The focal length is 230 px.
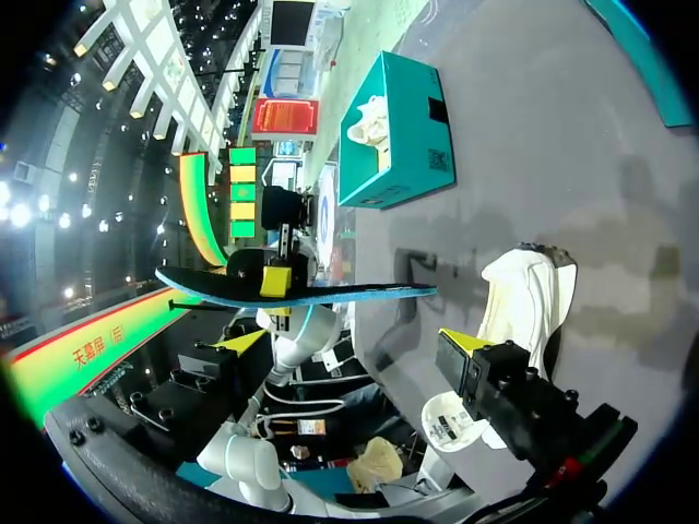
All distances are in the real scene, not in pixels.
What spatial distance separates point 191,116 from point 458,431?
9.048 meters

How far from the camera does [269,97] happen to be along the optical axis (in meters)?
6.088

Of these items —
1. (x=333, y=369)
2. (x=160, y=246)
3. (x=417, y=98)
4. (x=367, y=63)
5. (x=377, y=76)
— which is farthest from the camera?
(x=160, y=246)

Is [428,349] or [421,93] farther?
[428,349]

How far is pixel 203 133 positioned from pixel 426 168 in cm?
903.6

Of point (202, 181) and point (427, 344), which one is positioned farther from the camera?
point (202, 181)

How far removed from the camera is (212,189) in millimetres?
6862

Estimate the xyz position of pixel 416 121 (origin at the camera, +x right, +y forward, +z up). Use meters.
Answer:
(0.114, 0.368, 0.239)

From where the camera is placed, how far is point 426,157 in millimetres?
373

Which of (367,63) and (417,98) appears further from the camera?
(367,63)

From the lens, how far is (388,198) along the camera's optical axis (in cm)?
56.6

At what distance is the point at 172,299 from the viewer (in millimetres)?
5727

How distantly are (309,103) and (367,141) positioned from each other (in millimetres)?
7492

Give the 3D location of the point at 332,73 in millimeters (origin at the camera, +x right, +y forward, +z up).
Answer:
(-587, 4868, 4779)

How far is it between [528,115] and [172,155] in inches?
332.27

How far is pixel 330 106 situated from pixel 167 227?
616.5 centimetres

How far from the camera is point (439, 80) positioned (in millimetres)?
390

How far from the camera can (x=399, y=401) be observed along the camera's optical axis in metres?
0.578

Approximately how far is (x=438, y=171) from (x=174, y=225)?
8345mm

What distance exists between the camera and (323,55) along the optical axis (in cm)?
460.5

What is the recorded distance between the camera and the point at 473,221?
358mm

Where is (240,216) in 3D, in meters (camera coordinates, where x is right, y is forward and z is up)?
(-4.040, 7.490, 1.236)

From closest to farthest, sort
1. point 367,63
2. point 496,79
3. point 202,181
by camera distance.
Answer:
1. point 496,79
2. point 367,63
3. point 202,181
